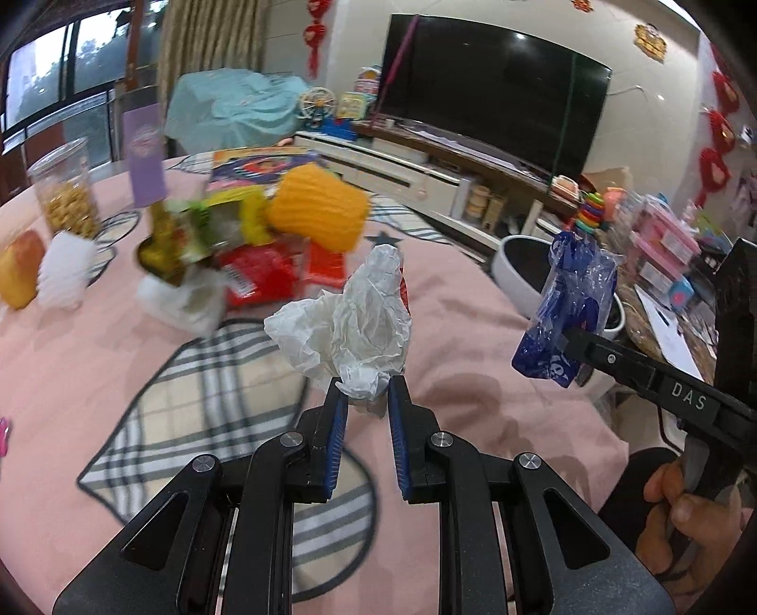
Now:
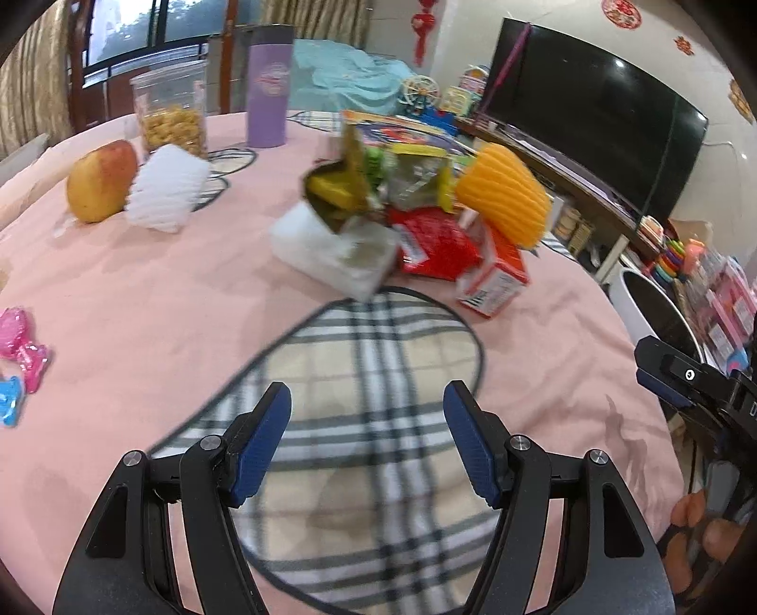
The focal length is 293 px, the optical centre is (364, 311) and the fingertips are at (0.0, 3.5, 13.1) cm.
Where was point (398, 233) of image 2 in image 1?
[226, 274]
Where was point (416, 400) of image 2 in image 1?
[249, 413]
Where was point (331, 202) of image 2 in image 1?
[157, 267]
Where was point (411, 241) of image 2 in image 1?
[239, 276]
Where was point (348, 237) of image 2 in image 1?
[186, 288]
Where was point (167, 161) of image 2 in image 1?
[60, 249]
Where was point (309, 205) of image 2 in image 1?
[148, 271]
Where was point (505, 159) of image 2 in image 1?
[308, 180]
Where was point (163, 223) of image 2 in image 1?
[67, 302]
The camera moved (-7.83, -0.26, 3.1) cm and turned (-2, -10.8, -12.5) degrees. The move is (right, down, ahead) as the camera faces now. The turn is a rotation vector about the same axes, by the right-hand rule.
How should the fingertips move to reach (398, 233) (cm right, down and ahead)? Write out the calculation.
Same point in image 1: (226, 274)
Lens distortion: too large to triangulate
Depth by eye ≈ 18.7 cm
Right of the camera ≈ 2.3 cm
Down from the camera ≈ -5.1 cm
From the fingertips = (right, down, depth) - fingertips = (2.3, -5.1, 18.7) - (0.0, 3.5, 13.1) = (2.3, -8.6, 5.6) cm
If I closed now, would that point be between the fingertips? no
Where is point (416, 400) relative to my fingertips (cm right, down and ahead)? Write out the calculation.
Same point in image 1: (249, 413)
Lens distortion: too large to triangulate
Depth by eye ≈ 14.7 cm
Right of the camera ≈ 2.7 cm
Down from the camera ≈ 4.7 cm
From the fingertips = (right, down, depth) - fingertips = (2.7, 4.7, 14.7) - (0.0, 3.5, 13.1) = (2.7, 1.2, 1.6) cm
If I closed now, would that point be between the fingertips? maybe
